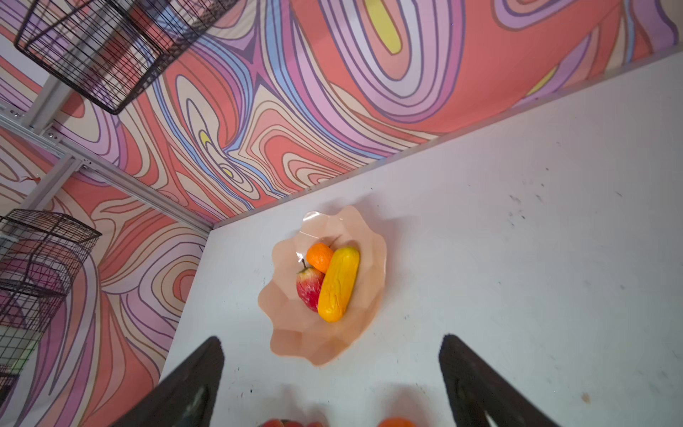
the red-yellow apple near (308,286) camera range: 42.3 centimeters
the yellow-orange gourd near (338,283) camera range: 39.9 centimeters
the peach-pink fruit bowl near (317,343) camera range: 38.0 centimeters
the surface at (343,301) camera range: 39.3 centimeters
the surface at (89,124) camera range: 57.3 centimeters
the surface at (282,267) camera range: 48.6 centimeters
